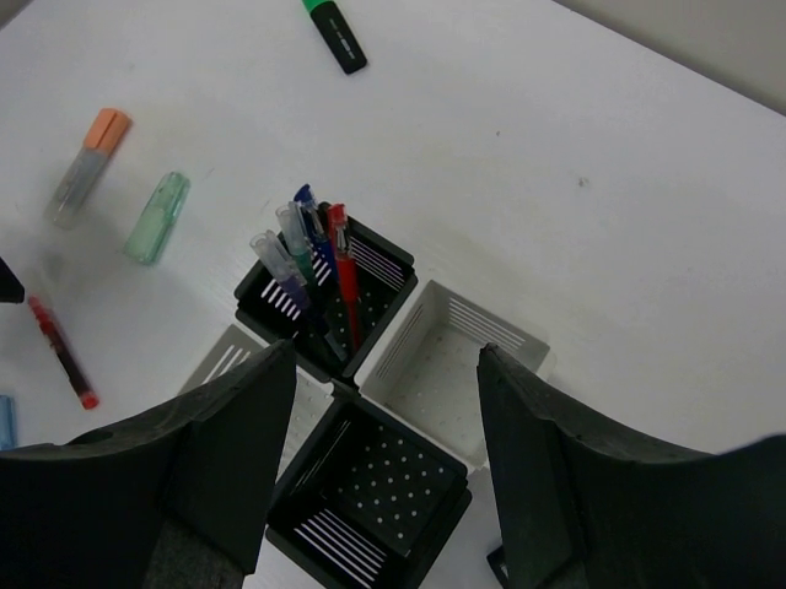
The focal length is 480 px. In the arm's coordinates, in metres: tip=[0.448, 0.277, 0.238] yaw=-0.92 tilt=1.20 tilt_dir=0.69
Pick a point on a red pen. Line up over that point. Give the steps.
Red pen: at (47, 325)
Where the gripper would land: (424, 411)
Gap right in the picture: about -0.310 m
Gap up in the picture: about 0.068 m
Picture right, in the arm's axes = (cos(yaw), sin(yaw)) = (cos(-0.92), sin(-0.92)) = (0.606, -0.796)
Picture up, in the arm's axes = (-sin(yaw), cos(yaw)) = (0.796, 0.606)
Move = gap right * picture right + gap up * picture up = -0.310 * (0.606, -0.796) + 0.068 * (0.796, 0.606) = (-0.134, 0.288) m
Goal = tip + move = (0.448, 0.277) + (-0.134, 0.288) = (0.314, 0.565) m
Distance to move = sqrt((-0.134)^2 + 0.288^2) = 0.318 m
Lined up already (within 0.02 m)? 0.318 >= 0.02, so no
